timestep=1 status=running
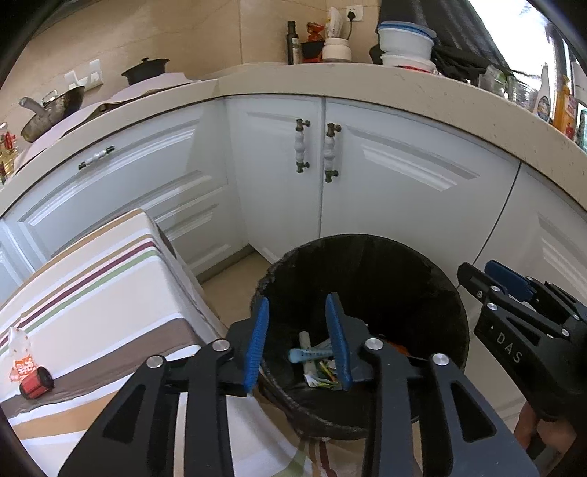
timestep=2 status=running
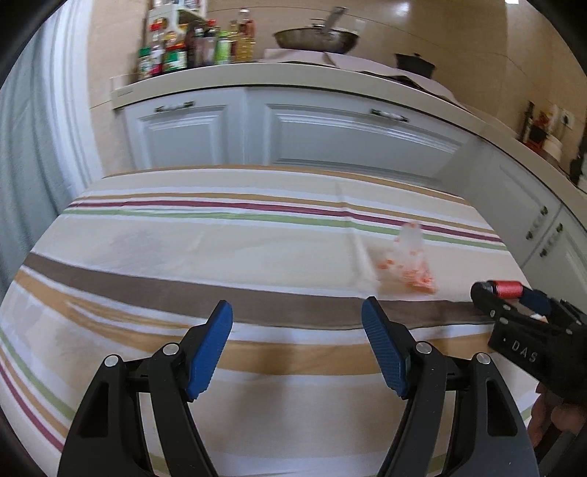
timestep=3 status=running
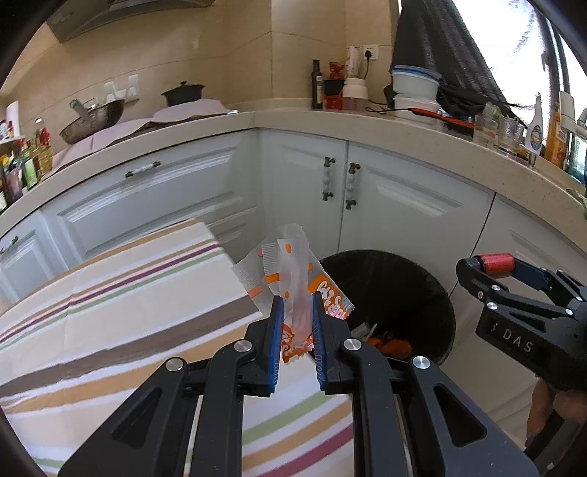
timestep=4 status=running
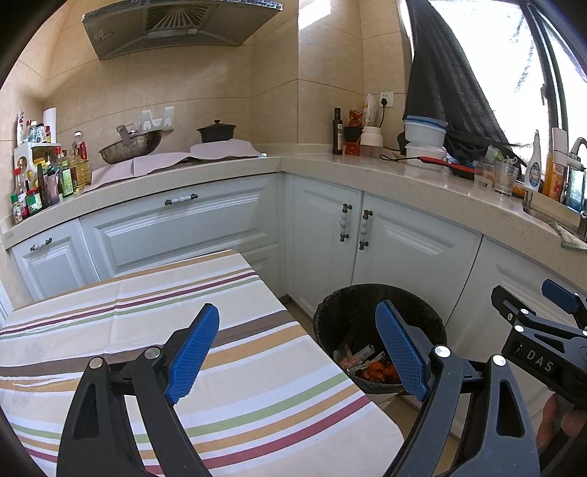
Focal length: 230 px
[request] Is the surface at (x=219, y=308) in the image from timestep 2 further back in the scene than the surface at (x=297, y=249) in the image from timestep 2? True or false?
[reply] False.
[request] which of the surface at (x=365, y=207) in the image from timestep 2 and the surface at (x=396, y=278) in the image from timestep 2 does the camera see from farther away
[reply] surface at (x=365, y=207) in the image from timestep 2
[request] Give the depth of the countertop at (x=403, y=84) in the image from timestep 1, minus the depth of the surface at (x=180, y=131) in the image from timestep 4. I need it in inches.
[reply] -31.6
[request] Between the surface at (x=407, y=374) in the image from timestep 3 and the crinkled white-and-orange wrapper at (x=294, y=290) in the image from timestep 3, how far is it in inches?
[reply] 3.0
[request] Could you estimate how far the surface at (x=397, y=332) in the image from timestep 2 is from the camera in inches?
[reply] 3.2
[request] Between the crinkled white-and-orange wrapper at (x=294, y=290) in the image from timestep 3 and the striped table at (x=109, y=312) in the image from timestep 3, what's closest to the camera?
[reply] crinkled white-and-orange wrapper
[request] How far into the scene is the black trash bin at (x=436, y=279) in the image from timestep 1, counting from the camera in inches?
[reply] 11.0
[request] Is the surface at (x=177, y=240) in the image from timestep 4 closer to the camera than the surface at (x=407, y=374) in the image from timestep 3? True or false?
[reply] False.
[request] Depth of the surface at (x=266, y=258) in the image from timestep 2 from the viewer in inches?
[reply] 8.0
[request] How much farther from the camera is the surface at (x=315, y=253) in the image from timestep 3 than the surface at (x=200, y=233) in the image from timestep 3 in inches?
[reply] 15.2
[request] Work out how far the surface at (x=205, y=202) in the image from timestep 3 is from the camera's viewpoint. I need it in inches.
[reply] 29.1
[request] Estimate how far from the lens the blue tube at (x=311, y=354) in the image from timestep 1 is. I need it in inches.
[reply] 13.6
